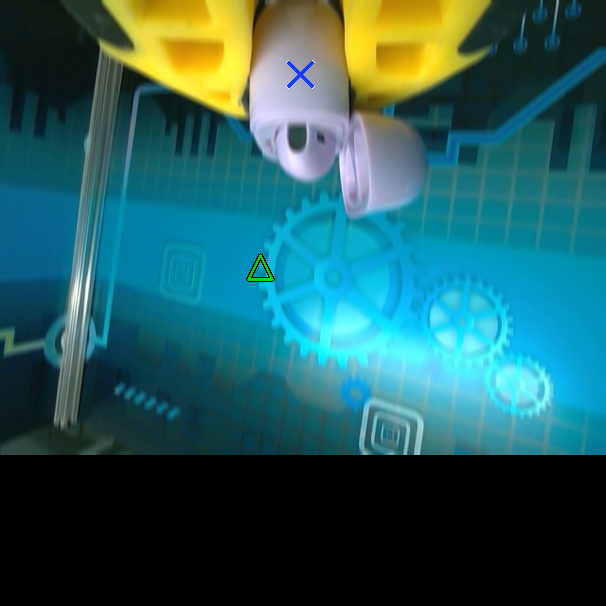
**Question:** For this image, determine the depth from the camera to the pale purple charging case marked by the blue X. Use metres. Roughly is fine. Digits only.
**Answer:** 0.07

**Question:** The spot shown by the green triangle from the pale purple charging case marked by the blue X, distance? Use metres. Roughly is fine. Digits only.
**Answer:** 0.63

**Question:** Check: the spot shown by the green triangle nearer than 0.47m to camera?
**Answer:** no

